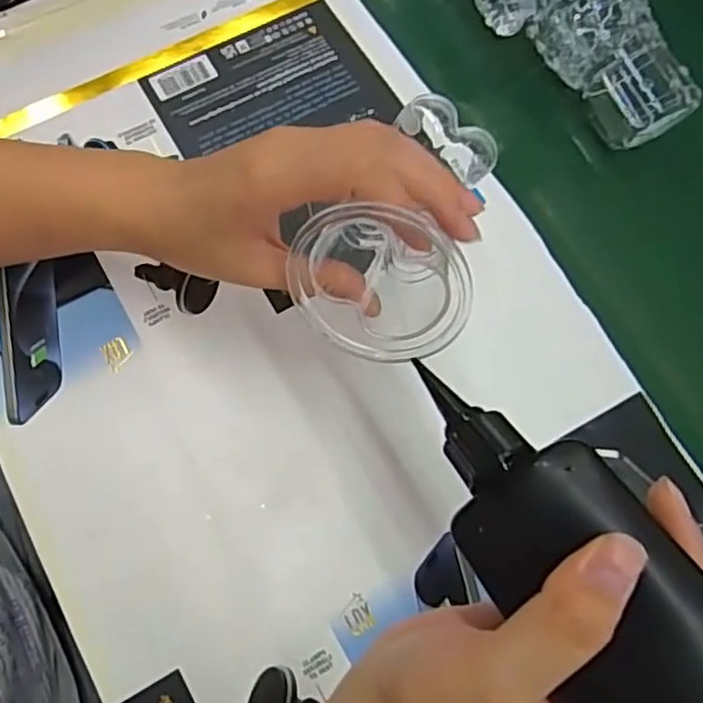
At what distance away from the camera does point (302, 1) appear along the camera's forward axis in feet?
1.472

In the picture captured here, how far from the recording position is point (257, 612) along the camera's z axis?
1.118 feet

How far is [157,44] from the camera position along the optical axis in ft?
1.376

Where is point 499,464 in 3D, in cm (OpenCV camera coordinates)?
(4.7, 3.7, 24.0)

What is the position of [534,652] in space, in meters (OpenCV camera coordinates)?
(0.049, 0.086, 0.207)

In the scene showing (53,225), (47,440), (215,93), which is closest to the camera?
(53,225)

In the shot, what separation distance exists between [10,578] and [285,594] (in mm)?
187

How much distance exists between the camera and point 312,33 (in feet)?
1.452

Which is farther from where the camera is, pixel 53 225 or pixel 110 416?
pixel 110 416

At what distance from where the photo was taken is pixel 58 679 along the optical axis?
412mm

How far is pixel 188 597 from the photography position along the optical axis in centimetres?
33.4

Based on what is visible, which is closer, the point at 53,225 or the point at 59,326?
the point at 53,225

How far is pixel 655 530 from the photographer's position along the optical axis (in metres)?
0.221

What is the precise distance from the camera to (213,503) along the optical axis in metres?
0.351

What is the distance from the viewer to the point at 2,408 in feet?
1.114

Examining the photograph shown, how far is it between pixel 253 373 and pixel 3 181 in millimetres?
166

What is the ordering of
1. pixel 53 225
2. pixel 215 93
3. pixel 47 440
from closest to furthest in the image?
pixel 53 225
pixel 47 440
pixel 215 93

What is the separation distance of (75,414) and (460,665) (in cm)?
23.4

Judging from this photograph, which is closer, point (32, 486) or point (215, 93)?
point (32, 486)

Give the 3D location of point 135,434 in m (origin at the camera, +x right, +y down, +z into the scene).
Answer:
(-0.121, 0.045, 0.354)

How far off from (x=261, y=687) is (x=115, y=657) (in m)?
0.074

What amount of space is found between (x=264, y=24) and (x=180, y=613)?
0.368 m

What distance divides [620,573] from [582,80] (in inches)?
14.00
